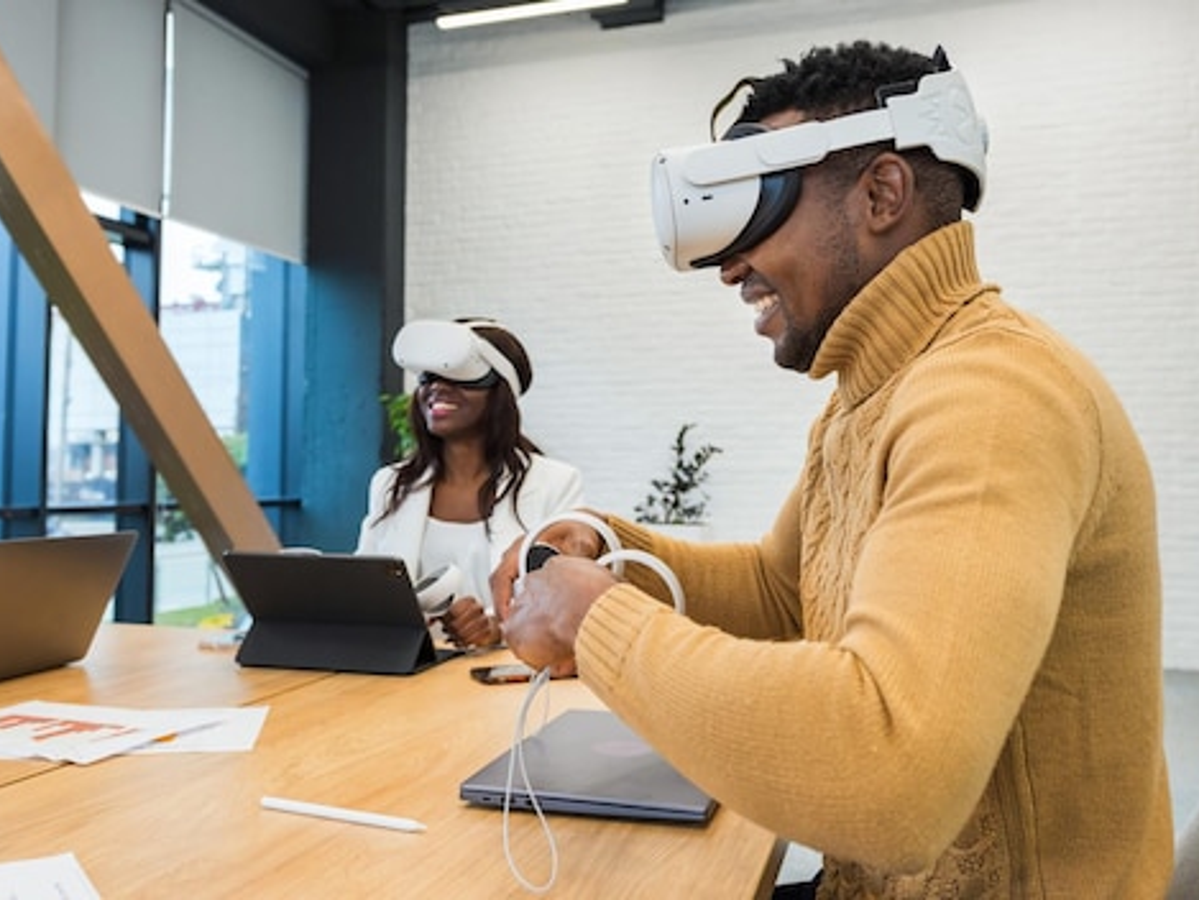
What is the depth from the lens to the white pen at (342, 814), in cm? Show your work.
Edge pixels: (259, 802), (426, 828)
True size across the view ≈ 15.9 cm
Size in the image = sqrt((426 - 259)^2 + (828 - 802)^2) = 169 px
Focal length ≈ 1020 px
Distance from the camera = focal length * true size / size in the image = 1020 * 15.9 / 169 = 96.0 cm
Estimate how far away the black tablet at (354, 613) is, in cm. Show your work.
Edge pixels: (242, 639), (456, 653)
True size across the view ≈ 34.9 cm
Size in the image = sqrt((456 - 242)^2 + (653 - 639)^2) = 214 px
Distance from the camera = focal length * true size / size in the image = 1020 * 34.9 / 214 = 166.3 cm
